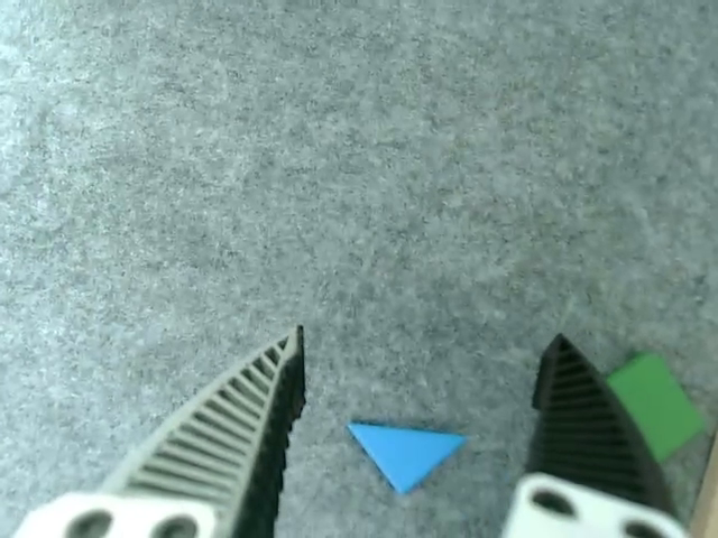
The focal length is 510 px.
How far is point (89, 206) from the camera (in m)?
0.19
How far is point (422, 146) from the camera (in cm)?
19.2
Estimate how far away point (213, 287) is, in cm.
18.7
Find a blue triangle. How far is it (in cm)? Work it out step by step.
Pixel: (406, 452)
Opposite edges: (399, 492), (407, 429)
Apparent size = sqrt((407 - 399)^2 + (492 - 429)^2) = 64 px
Real size ≈ 2.1 cm
Depth = focal length * real size / apparent size = 510 * 2.1 / 64 = 16.7 cm
